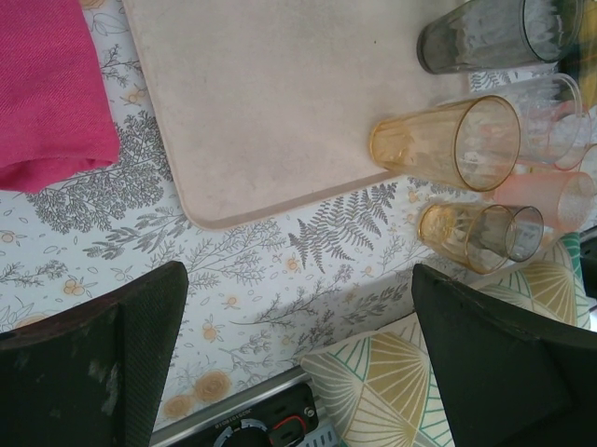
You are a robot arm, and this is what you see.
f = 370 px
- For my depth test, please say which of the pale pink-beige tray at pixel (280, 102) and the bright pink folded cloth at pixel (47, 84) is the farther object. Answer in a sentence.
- Of the pale pink-beige tray at pixel (280, 102) and the bright pink folded cloth at pixel (47, 84), the more distant from the viewpoint is the pale pink-beige tray.
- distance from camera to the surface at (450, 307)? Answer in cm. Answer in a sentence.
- The camera is separated from the surface at (450, 307) by 11.1 cm.
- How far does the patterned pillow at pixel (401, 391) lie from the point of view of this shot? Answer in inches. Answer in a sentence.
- The camera is separated from the patterned pillow at pixel (401, 391) by 14.7 in.
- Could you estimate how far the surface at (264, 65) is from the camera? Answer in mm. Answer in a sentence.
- The distance from the camera to the surface at (264, 65) is 362 mm.
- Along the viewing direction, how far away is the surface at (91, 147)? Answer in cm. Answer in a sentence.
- The distance from the camera to the surface at (91, 147) is 29.2 cm.
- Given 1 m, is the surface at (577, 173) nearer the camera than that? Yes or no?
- Yes
